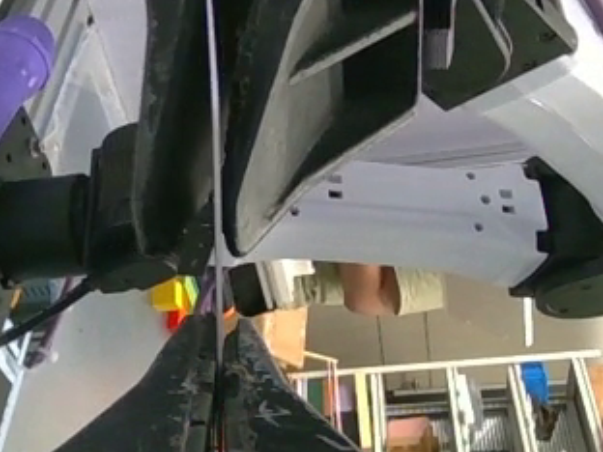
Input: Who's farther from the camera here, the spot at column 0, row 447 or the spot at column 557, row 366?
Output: spot at column 557, row 366
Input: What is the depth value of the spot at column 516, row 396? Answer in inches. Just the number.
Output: 175.2
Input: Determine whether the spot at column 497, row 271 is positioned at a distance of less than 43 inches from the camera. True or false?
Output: true
